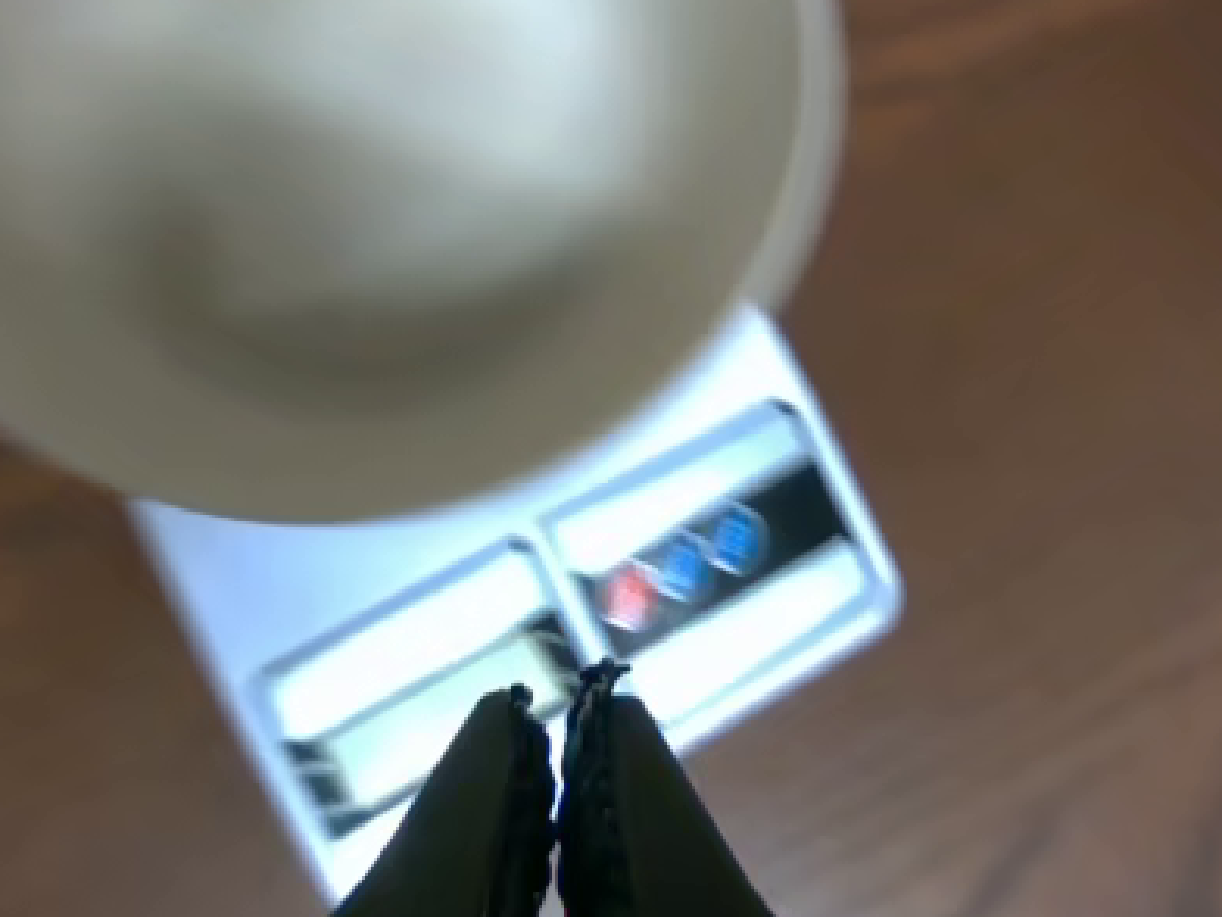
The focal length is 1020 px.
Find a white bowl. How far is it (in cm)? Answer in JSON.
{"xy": [303, 135], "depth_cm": 22.8}
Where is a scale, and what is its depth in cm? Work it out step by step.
Pixel: (687, 556)
Edge pixels: (225, 706), (838, 443)
Span in pixels = √((838 − 225)² + (706 − 443)²) = 667 px
True span ≈ 15.4 cm
Distance from the camera = focal length × true span ÷ span in pixels = 1020 × 15.4 ÷ 667 = 23.6 cm
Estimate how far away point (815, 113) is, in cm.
17.4
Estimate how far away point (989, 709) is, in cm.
26.3
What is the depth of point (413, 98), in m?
0.232
